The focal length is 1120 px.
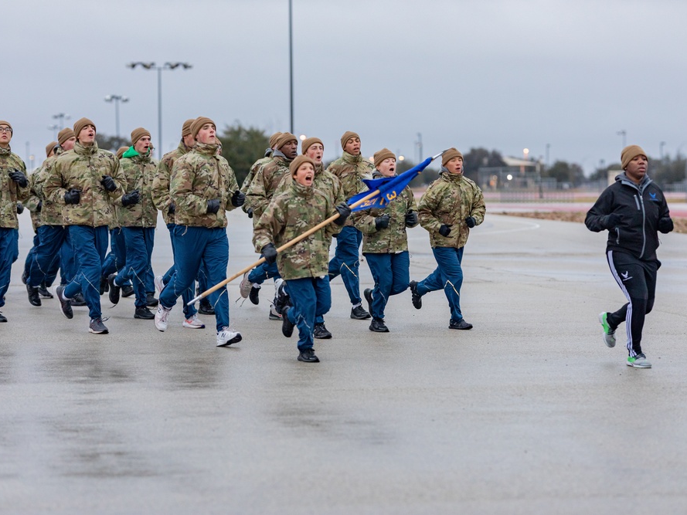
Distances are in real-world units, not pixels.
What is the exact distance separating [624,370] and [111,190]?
16.7 feet

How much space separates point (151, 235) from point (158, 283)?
1347mm

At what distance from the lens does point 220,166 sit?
9.89m

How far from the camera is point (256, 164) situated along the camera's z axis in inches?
457

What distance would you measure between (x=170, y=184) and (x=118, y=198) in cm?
138

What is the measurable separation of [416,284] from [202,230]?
8.04 feet

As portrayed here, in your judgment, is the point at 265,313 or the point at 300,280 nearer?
the point at 300,280

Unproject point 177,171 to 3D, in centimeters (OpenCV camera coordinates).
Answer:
(-145, -75, 976)

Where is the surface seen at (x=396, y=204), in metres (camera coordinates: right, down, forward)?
(0.50, -0.50, 10.65)

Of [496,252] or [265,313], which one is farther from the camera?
[496,252]

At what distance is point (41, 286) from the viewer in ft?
44.2

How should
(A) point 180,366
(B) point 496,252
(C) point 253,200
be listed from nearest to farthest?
(A) point 180,366
(C) point 253,200
(B) point 496,252

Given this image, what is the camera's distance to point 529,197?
205 feet

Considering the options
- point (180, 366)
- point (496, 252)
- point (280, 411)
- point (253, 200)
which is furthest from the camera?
point (496, 252)

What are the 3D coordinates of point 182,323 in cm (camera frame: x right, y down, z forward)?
(-159, 65, 1109)

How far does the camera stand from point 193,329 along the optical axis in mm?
10652

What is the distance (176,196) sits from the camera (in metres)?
9.67

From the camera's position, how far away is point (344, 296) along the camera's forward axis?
13.6 metres

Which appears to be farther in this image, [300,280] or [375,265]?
[375,265]

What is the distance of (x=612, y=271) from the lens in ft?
28.6

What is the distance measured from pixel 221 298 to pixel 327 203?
128 cm

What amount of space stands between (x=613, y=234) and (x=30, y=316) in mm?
6173

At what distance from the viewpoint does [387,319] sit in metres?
11.5
